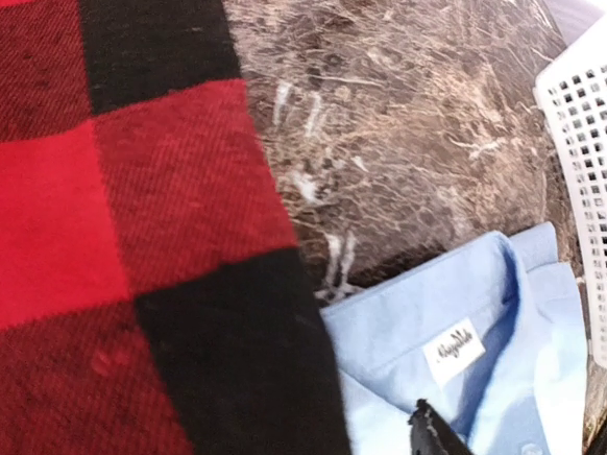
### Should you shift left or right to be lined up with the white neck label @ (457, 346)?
right

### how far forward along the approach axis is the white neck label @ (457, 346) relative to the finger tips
5.2 centimetres

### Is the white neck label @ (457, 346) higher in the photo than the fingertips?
yes

